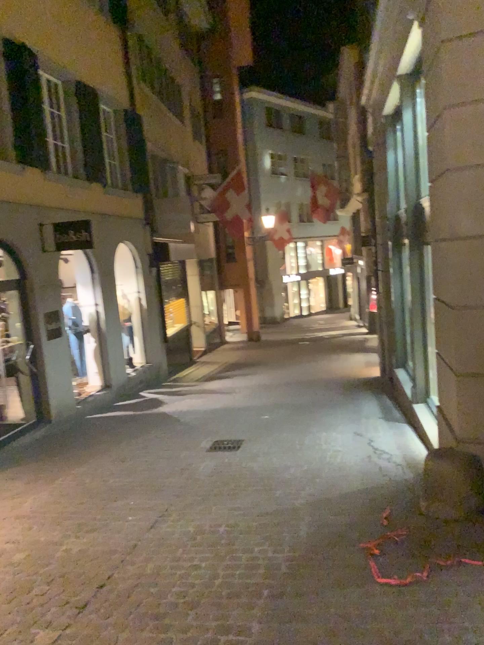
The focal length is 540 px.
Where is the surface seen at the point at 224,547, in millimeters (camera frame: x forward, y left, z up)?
(3572, 110, -1543)

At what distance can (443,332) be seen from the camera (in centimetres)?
371

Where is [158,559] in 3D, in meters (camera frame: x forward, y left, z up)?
(3.48, 0.53, -1.58)

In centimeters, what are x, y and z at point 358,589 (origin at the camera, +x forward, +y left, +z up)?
(287, -63, -147)

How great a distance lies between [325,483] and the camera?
4.57 meters

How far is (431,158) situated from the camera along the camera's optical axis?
3.75 m

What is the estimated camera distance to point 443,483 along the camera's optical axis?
3.64 metres

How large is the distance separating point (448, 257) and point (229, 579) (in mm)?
2461

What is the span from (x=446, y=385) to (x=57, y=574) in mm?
2856

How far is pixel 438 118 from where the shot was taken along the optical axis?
3633 millimetres

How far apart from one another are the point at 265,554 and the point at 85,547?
4.24 feet

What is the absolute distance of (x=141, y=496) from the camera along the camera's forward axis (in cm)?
463

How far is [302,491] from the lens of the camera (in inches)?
175

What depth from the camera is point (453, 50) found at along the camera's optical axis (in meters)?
3.45

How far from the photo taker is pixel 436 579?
287 centimetres
